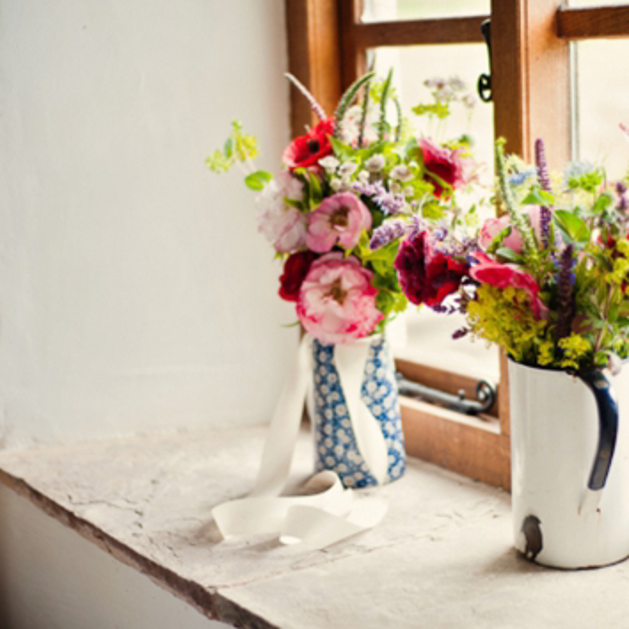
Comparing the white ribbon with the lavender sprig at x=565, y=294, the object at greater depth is the white ribbon.
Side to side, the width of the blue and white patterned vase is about eight centimetres.
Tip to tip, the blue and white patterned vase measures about fourteen centimetres.
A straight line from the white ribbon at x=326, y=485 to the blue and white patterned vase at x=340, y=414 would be seven centimetres long.
